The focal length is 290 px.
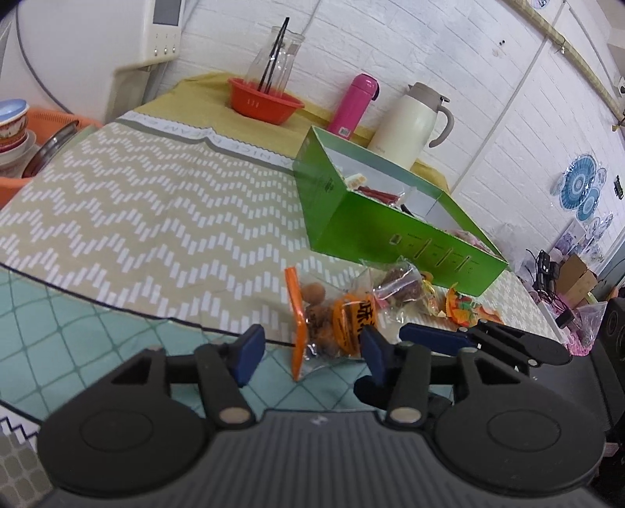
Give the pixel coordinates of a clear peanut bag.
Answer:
(332,324)

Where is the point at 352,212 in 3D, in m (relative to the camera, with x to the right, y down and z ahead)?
(0.027, -0.042, 0.252)

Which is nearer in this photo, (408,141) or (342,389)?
(342,389)

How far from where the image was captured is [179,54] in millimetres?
529

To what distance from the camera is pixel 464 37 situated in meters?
0.58

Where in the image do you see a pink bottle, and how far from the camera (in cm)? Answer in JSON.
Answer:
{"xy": [353, 105], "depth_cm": 64.3}

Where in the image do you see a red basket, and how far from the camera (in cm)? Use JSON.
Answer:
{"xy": [266, 101], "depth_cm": 51.5}

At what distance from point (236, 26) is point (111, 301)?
715 mm

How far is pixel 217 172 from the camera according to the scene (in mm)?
307

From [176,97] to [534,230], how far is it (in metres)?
1.47

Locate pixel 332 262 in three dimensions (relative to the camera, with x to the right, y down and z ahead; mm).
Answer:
(10, 2, 277)

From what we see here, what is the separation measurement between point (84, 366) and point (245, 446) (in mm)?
119

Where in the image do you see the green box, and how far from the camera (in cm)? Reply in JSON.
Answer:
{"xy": [375, 230], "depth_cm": 26.9}

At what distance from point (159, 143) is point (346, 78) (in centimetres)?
55.7

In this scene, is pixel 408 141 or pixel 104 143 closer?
pixel 104 143

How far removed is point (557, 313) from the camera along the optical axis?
87.1 cm

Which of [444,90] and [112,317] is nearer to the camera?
[112,317]

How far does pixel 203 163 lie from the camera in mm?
307

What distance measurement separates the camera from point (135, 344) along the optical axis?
12.9 centimetres

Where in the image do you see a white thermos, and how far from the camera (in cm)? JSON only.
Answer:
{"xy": [409, 125], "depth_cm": 65.6}

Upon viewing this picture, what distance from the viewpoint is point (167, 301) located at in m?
0.16

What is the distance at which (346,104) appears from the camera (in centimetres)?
64.4
